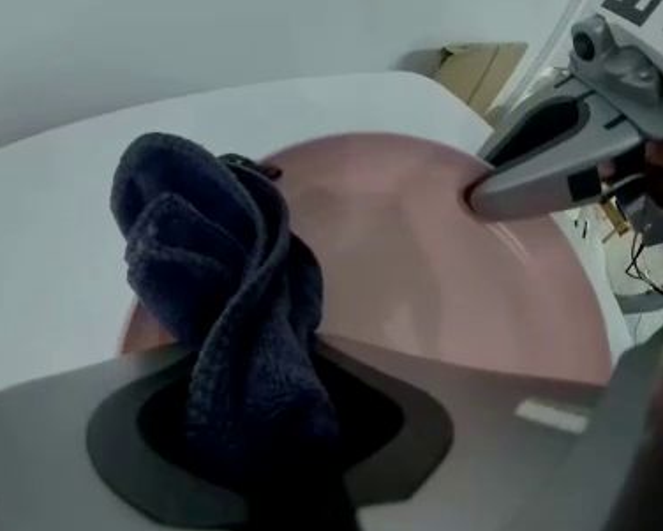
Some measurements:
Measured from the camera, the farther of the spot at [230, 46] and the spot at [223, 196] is the spot at [230, 46].
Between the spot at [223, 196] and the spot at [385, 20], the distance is forty-eight centimetres.
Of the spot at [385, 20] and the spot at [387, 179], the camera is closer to the spot at [387, 179].
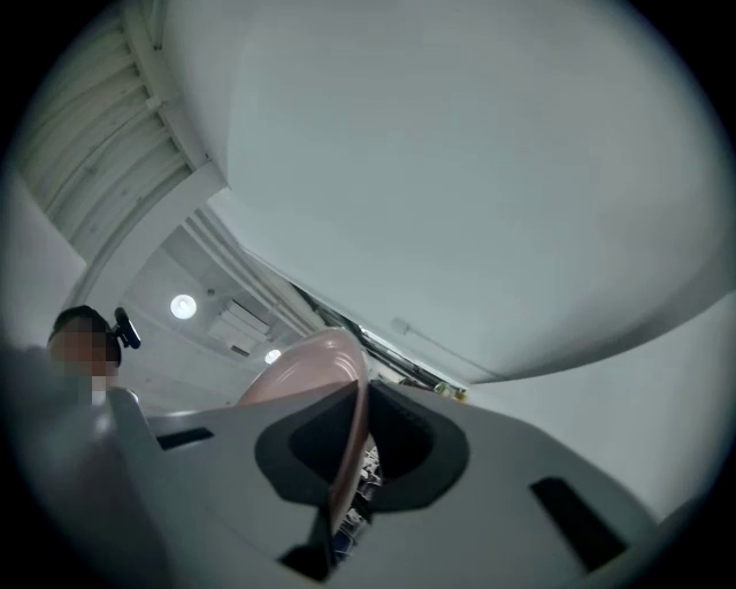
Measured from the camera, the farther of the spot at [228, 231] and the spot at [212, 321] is the spot at [212, 321].
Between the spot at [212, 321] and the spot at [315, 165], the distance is four hundred ninety-nine centimetres.
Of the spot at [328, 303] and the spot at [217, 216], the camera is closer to the spot at [328, 303].
